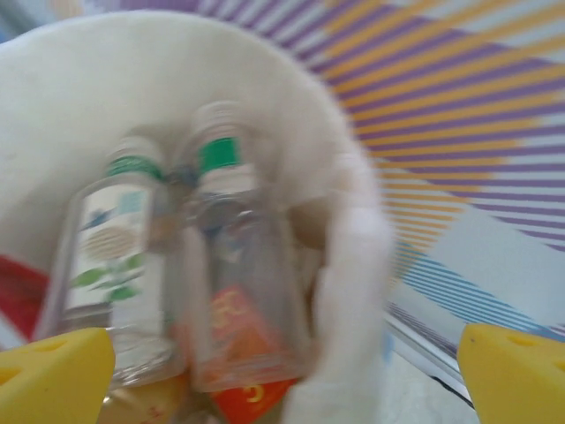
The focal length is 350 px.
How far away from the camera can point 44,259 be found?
0.841 feet

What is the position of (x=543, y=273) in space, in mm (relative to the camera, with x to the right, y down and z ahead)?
(142, 32, 183)

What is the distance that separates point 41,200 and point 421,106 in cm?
25.0

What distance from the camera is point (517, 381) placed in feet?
0.233

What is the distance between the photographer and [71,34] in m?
0.187

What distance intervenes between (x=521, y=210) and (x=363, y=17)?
11.2cm

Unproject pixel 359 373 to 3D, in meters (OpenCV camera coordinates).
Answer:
(0.030, 0.059, 0.127)

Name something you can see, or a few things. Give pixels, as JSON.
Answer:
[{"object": "bin", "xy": [353, 266]}]

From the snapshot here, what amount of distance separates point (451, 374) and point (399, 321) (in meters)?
0.072

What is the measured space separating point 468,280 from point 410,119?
143 millimetres

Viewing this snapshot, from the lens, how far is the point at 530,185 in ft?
0.472

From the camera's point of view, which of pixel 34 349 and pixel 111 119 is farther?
pixel 111 119

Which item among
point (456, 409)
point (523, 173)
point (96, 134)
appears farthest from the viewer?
point (456, 409)

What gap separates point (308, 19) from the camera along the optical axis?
14.8 centimetres

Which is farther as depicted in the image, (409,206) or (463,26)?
(409,206)

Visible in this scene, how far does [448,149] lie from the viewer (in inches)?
6.17

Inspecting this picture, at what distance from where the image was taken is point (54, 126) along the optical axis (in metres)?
0.219

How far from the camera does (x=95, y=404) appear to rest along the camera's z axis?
0.282 feet
